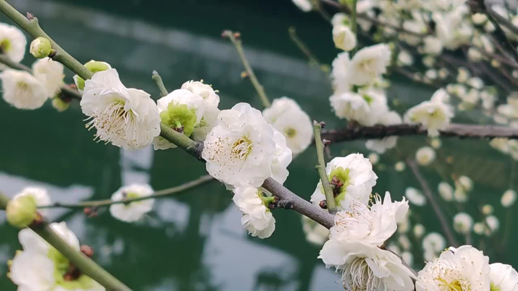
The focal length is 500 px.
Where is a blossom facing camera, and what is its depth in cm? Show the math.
Position in the image: (244, 148)
Edges: (212, 129), (286, 173)
Size in pixels = sqrt((286 - 212)**2 + (173 - 129)**2) = 86 px
True size ~ 2.7 cm
Distance from the camera = focal length * true size / size in pixels = 500 * 2.7 / 86 = 15.7 cm
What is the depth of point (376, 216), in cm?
14.2
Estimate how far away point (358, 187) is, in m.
0.17
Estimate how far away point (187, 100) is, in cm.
15.8
